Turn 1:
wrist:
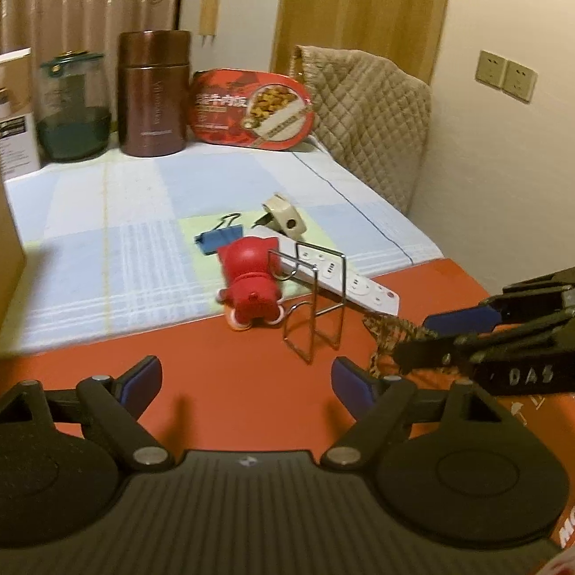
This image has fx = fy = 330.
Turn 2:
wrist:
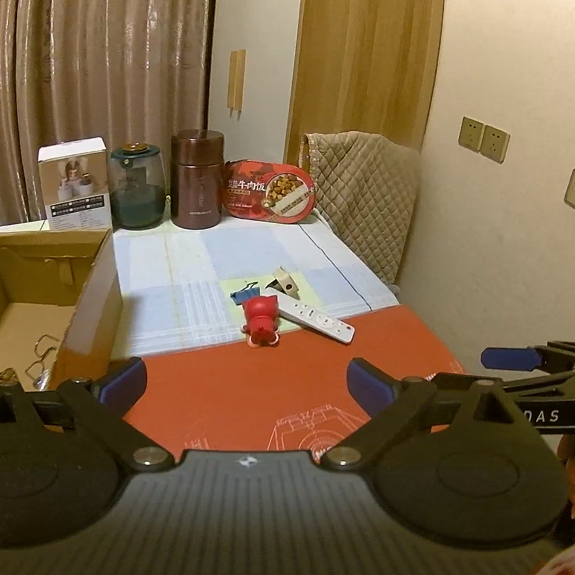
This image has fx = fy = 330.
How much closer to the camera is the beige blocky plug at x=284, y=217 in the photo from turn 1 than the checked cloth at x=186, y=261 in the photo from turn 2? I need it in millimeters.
289

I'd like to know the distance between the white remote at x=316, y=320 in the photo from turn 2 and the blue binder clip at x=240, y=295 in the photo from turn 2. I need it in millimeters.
118

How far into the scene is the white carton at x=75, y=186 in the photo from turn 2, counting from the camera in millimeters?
539

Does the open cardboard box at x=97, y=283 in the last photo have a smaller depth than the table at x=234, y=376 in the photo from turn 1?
No

